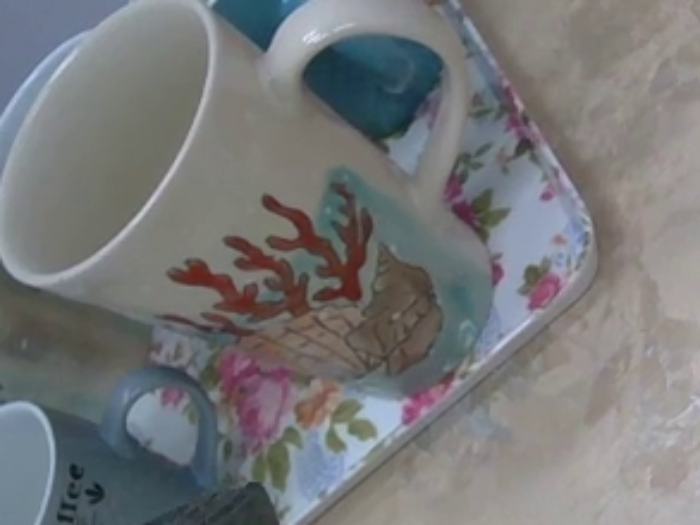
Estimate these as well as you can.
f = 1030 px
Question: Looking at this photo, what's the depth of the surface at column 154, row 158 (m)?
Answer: It's about 0.356 metres away.

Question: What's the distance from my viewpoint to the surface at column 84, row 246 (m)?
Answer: I'd say 0.338 metres.

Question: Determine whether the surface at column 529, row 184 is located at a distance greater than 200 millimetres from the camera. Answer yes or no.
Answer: Yes.

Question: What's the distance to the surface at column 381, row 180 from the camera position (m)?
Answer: The surface at column 381, row 180 sits about 0.331 metres away.

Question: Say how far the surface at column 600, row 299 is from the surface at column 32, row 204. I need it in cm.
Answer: About 17.8 centimetres.

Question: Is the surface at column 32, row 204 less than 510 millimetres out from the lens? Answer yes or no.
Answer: Yes.

